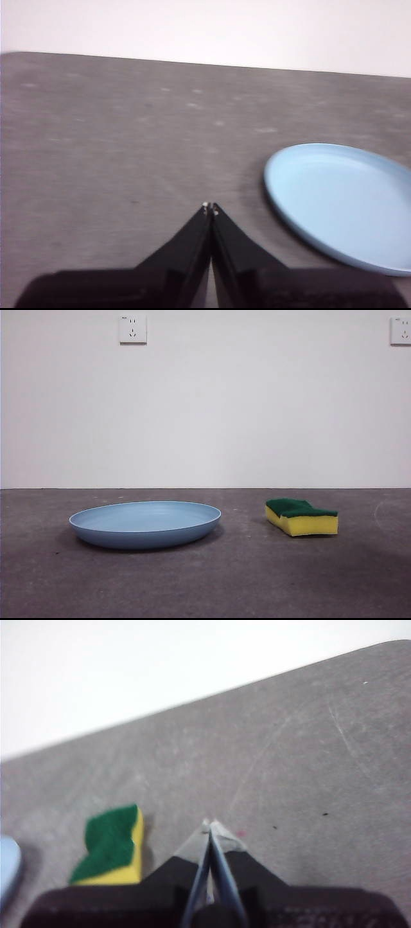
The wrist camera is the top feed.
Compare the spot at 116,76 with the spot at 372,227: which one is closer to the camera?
spot at 372,227
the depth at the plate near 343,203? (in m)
0.337
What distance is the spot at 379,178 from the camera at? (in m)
0.382
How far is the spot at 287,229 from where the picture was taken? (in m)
0.299
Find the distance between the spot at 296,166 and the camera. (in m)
0.383
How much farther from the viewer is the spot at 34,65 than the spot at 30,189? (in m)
0.310
